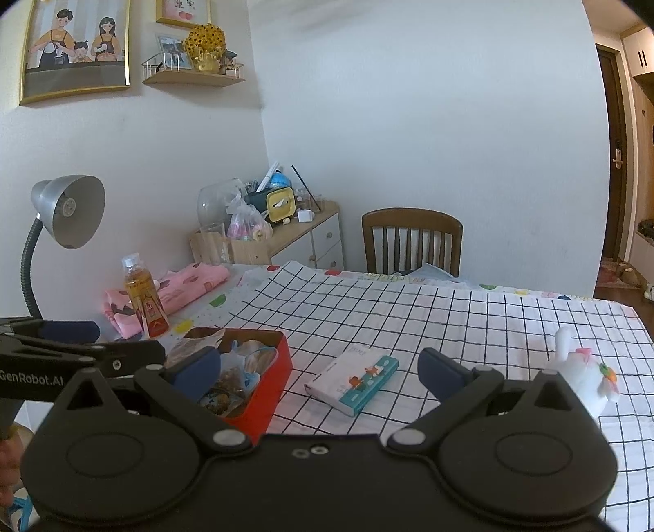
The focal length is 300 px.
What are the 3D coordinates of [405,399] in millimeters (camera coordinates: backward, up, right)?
(-382, -163, 115)

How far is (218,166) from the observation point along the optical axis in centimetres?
114.6

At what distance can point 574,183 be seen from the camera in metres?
0.895

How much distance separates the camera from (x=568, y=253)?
102.0 centimetres

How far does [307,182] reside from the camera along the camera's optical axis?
4.673ft

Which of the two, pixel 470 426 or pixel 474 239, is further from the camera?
pixel 474 239

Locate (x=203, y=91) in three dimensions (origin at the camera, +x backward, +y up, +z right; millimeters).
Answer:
(-997, 761, -475)

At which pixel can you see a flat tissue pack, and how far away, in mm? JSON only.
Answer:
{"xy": [352, 378], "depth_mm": 406}

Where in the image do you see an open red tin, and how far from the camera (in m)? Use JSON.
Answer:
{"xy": [268, 388], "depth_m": 0.380}

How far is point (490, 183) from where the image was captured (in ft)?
3.534

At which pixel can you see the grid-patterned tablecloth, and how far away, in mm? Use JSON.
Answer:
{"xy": [449, 310], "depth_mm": 559}

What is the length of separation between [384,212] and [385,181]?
14.8 centimetres

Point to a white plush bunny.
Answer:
(582,375)

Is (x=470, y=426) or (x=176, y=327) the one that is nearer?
(x=470, y=426)

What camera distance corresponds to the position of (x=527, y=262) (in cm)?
113.0

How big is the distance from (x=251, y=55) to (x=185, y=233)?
0.983m

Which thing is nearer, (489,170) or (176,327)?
(176,327)

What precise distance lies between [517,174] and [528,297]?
756 millimetres

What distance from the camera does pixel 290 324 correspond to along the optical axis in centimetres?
59.6

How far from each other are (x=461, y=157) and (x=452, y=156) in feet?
0.121

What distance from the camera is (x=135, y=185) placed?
818mm
